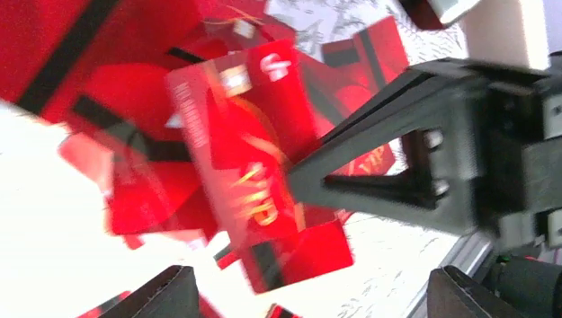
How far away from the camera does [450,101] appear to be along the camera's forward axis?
0.466 feet

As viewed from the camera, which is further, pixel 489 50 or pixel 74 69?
pixel 74 69

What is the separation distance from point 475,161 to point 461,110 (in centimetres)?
2.2

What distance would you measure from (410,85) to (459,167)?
44mm

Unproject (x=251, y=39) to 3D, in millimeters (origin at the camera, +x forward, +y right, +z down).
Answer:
(232, -17, -72)

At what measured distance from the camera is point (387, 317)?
31.2 centimetres

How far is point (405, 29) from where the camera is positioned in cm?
31.6

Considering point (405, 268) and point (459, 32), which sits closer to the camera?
point (405, 268)

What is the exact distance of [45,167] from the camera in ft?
0.581

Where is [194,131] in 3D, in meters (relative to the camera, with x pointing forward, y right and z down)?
(0.161, -0.035, -0.011)

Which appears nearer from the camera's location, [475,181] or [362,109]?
[475,181]

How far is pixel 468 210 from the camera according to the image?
15.4 cm

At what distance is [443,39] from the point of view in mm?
351

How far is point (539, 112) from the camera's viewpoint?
0.121 metres

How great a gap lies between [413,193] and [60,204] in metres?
0.158

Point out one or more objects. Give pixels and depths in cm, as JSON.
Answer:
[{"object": "single card", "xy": [240, 161], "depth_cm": 16.8}]

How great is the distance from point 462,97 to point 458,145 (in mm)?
18

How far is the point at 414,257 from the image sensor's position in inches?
13.04
